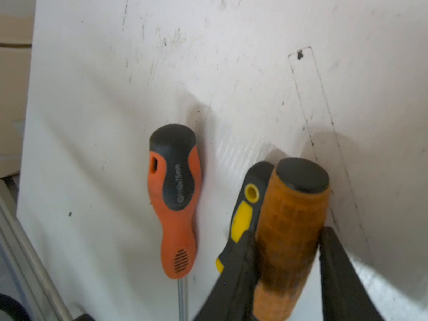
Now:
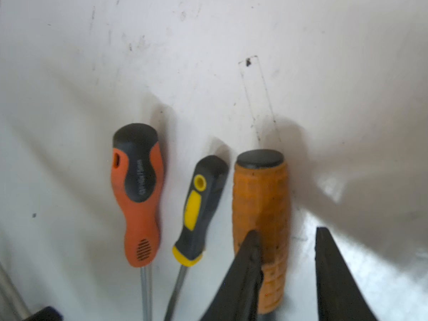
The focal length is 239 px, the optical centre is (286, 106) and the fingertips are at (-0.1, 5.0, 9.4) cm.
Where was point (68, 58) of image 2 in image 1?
[101, 56]
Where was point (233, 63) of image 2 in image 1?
[282, 56]
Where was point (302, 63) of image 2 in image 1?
[368, 54]
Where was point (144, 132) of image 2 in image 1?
[182, 134]
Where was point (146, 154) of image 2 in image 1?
[184, 159]
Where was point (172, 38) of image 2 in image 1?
[211, 30]
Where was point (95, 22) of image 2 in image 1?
[127, 17]
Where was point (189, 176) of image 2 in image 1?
[236, 184]
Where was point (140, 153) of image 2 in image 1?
[178, 157]
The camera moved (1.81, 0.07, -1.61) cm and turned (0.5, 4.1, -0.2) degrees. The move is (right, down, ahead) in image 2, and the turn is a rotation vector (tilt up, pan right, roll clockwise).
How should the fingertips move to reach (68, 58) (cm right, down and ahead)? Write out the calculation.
Match in image 1: (101, 56)
Lens distortion: small
With the camera's turn undone = (101, 56) rotated by (-0.5, -4.1, 0.2) degrees = (73, 54)
Shift in x = 73 − 68 = 5 px, too small to triangulate
Depth by eye ≈ 18.9 cm
Right of the camera ≈ -17.4 cm
Down from the camera ≈ -3.5 cm
From the fingertips = (right, down, depth) − fingertips = (-17.4, -3.5, 18.9) − (-0.1, 5.0, 9.4) = (-17.3, -8.5, 9.5) cm
Between the fingers? no
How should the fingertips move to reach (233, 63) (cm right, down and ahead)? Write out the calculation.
Match in image 1: (282, 56)
Lens distortion: small
With the camera's turn undone = (282, 56) rotated by (-0.5, -4.1, 0.2) degrees = (265, 58)
Shift in x = 265 − 233 = 32 px
Pixels from centre = 265 − 286 = -21 px
Depth = (focal length × move right − pixels from centre × move ahead) / shift = (239 × 1.81 − (-21) × (-1.61)) / 32 = (432.59 − 33.81) / 32 = 398.78 / 32 = 12.5 cm
Right of the camera ≈ -2.8 cm
Down from the camera ≈ -2.1 cm
From the fingertips = (right, down, depth) − fingertips = (-2.8, -2.1, 12.5) − (-0.1, 5.0, 9.4) = (-2.7, -7.1, 3.1) cm
Between the fingers? no
